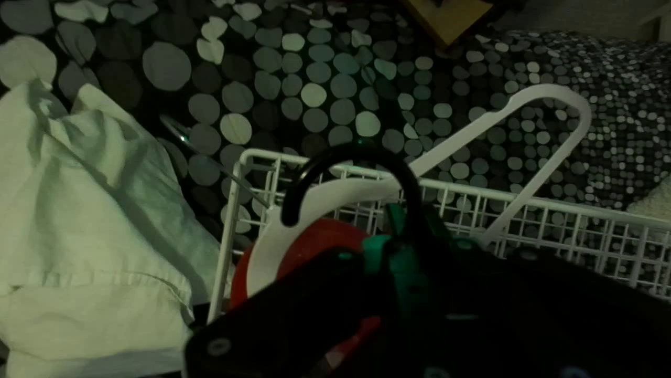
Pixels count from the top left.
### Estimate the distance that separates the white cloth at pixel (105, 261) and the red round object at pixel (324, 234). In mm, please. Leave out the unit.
279

